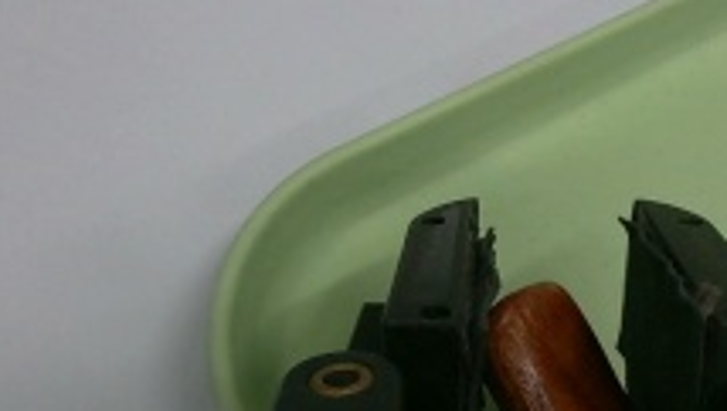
[request] Range to the spot at 338,32? Use cm. Digits only.
[reply] 15.7
[request] Q: distance between the spot at 246,287 and the spot at 630,157? Use cm. Digits only.
[reply] 7.2
[request] Is distance camera to the spot at 456,73 smaller than 20cm? Return a boolean.
[reply] true
[request] Please tell me the depth of the spot at 90,205 as seen from the camera. Use cm. Digits only.
[reply] 13.6
[request] how far away is the spot at 439,259 from the camera in this shot
Use cm. Digits only.
[reply] 8.5
[request] For this image, determine the depth of the spot at 630,157. Use cm. Digits only.
[reply] 13.2
